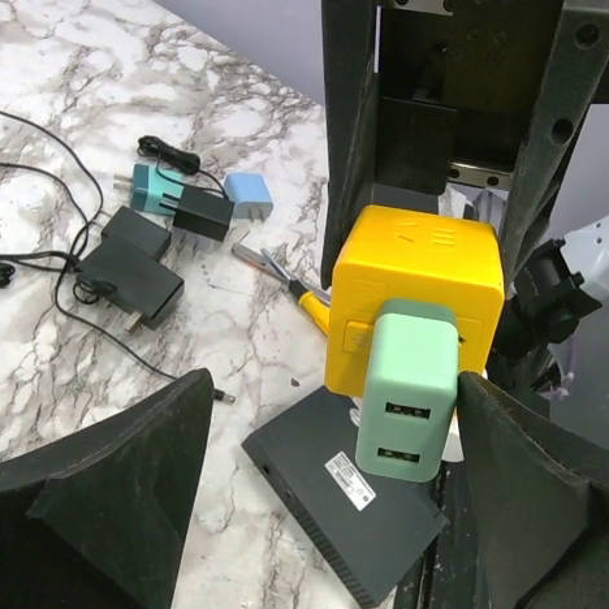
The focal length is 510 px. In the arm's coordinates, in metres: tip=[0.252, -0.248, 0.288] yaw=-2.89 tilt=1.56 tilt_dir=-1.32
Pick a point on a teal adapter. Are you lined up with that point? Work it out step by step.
Teal adapter: at (414, 351)
Going straight down, the gripper lands at: (176, 578)
Error right in the picture ≈ 0.020 m
Error up in the picture ≈ 0.008 m
Picture right, in the arm's axes = (cos(yaw), sin(yaw)) = (cos(-2.89), sin(-2.89)) = (-0.969, -0.249)
Picture up, in the arm's axes = (-sin(yaw), cos(yaw)) = (0.249, -0.969)
Move = error right * picture right + error up * picture up = 0.020 * (-0.969, -0.249) + 0.008 * (0.249, -0.969) = (-0.017, -0.013) m
New position = tip + move = (0.252, -0.248) + (-0.017, -0.013) = (0.235, -0.261) m
Distance to move = sqrt((-0.017)^2 + (-0.013)^2) = 0.021 m
Lined up (within 0.02 m)? 0.021 >= 0.02, so no
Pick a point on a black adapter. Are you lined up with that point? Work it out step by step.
Black adapter: at (120, 272)
Going straight down, the gripper lands at: (176, 578)
Error right in the picture ≈ -0.096 m
Error up in the picture ≈ 0.205 m
Picture right, in the arm's axes = (cos(yaw), sin(yaw)) = (cos(-2.89), sin(-2.89)) = (-0.969, -0.249)
Picture up, in the arm's axes = (-sin(yaw), cos(yaw)) = (0.249, -0.969)
Move = error right * picture right + error up * picture up = -0.096 * (-0.969, -0.249) + 0.205 * (0.249, -0.969) = (0.144, -0.175) m
New position = tip + move = (0.252, -0.248) + (0.144, -0.175) = (0.396, -0.423) m
Distance to move = sqrt(0.144^2 + (-0.175)^2) = 0.227 m
Lined up (within 0.02 m)? 0.227 >= 0.02, so no
